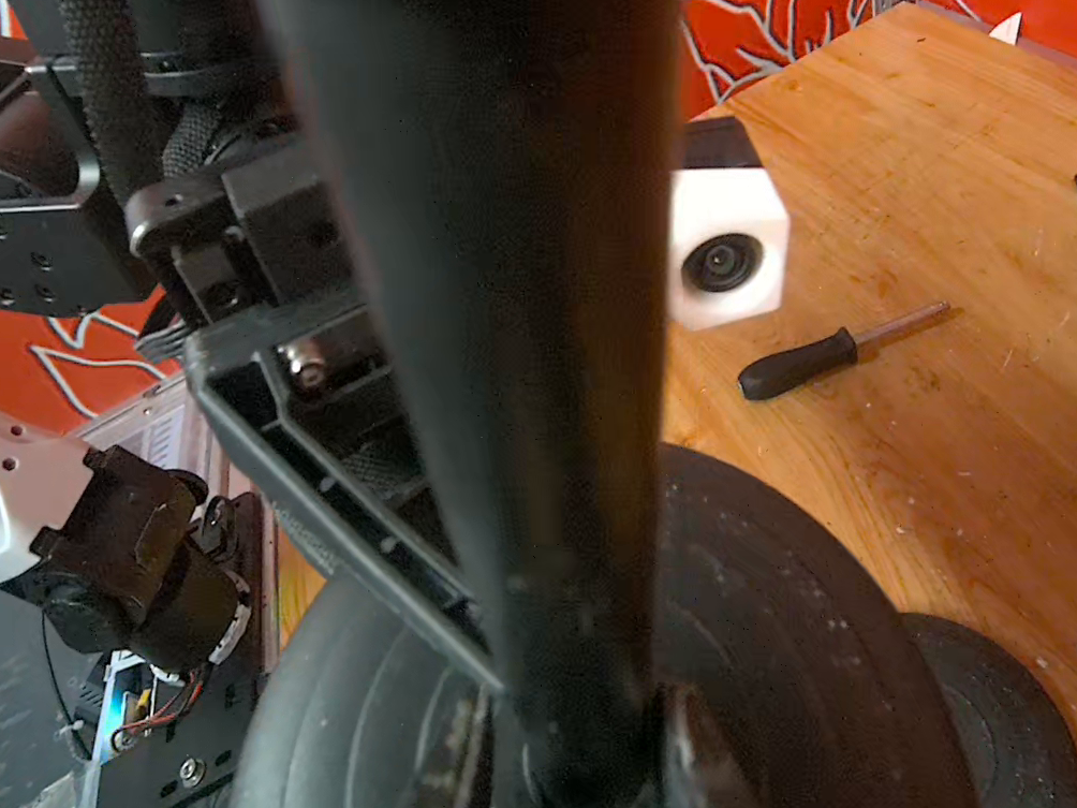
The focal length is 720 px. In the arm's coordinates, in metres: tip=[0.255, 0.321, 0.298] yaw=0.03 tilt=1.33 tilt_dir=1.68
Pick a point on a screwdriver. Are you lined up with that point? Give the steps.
Screwdriver: at (801, 363)
Going straight down, the gripper lands at: (580, 725)
Offset right in the picture: about 0.069 m
Offset up in the picture: about 0.292 m
Picture right, in the arm's axes = (cos(yaw), sin(yaw)) = (cos(0.03), sin(0.03)) = (1.000, 0.030)
Picture up, in the arm's axes = (-sin(yaw), cos(yaw)) = (-0.030, 1.000)
Move = offset right * picture right + offset up * picture up = 0.069 * (1.000, 0.030) + 0.292 * (-0.030, 1.000) = (0.060, 0.294) m
Target = tip + move = (0.255, 0.321) + (0.060, 0.294) = (0.315, 0.615) m
Length of the move = sqrt(0.060^2 + 0.294^2) = 0.300 m
Lined up (within 0.02 m)? 0.300 >= 0.02, so no
